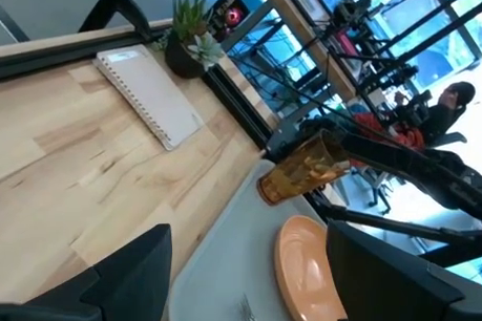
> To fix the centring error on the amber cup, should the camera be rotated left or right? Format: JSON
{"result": "right"}
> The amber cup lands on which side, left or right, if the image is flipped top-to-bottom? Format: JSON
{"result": "right"}
